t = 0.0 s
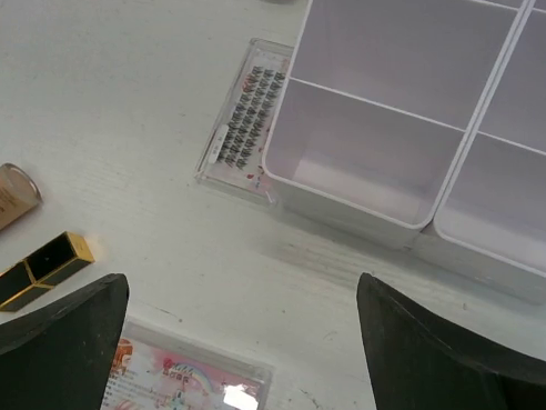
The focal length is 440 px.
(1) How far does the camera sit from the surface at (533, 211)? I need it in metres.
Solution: 0.256m
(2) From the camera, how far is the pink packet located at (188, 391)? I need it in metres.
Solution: 0.283m
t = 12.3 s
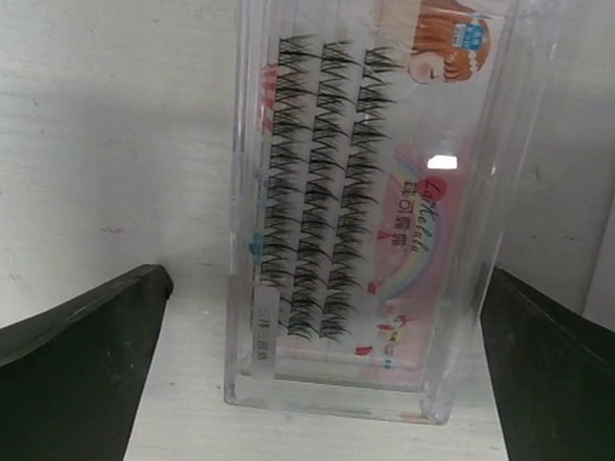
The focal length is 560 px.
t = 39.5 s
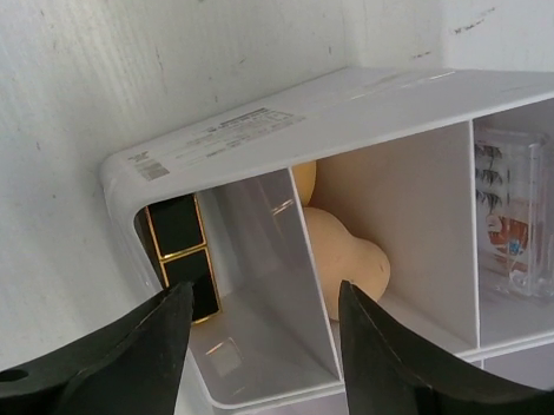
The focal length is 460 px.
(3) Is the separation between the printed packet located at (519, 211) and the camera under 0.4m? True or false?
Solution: True
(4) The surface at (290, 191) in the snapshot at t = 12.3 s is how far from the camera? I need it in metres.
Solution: 0.139m
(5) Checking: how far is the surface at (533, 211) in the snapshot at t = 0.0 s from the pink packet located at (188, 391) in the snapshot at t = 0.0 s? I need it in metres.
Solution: 0.243m
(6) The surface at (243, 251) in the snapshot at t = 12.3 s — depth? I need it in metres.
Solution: 0.148m
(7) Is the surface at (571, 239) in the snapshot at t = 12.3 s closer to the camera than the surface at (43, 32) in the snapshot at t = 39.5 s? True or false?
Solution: True
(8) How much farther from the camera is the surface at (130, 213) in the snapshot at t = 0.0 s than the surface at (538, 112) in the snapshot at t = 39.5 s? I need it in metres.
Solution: 0.173m
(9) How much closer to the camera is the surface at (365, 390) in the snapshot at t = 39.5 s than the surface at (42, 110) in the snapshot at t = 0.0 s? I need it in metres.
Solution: 0.260m
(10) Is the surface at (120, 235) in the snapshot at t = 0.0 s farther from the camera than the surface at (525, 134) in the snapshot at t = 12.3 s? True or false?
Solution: True
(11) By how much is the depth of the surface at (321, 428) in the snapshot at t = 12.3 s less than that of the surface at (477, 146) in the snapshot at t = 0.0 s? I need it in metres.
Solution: 0.038m
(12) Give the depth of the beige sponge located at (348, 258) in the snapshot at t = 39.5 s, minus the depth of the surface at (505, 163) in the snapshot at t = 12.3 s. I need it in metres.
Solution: 0.059m
